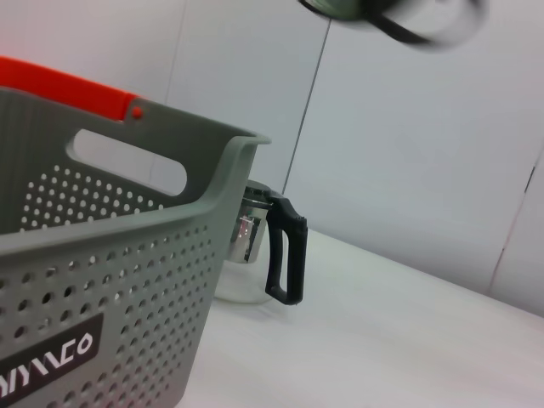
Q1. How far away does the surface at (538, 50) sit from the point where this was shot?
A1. 786 mm.

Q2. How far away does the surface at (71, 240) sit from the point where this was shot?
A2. 177 mm.

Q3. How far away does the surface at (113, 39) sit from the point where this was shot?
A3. 940 mm.

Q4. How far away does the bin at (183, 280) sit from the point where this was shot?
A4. 289 mm.

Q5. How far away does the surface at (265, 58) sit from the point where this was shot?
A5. 910 mm.

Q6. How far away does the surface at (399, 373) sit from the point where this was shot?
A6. 497 mm.

